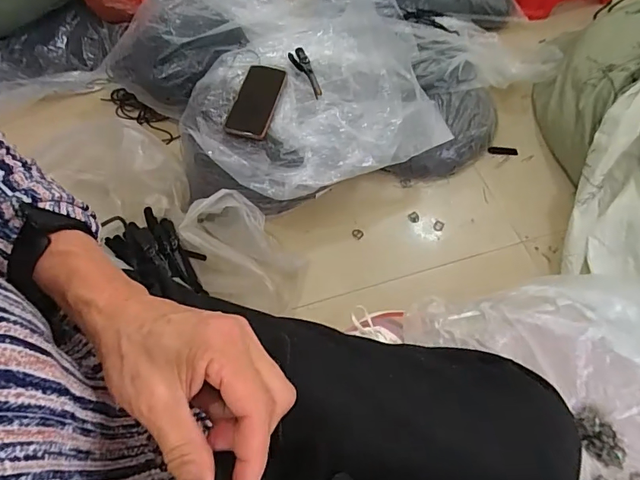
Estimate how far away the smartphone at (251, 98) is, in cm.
78.5
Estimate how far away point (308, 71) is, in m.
0.83
